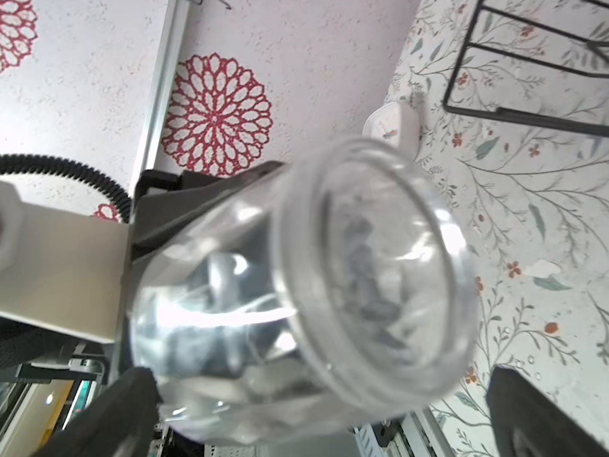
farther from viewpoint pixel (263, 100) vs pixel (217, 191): pixel (263, 100)
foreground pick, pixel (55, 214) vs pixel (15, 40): pixel (55, 214)
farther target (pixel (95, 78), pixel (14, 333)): pixel (95, 78)
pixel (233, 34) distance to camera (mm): 583
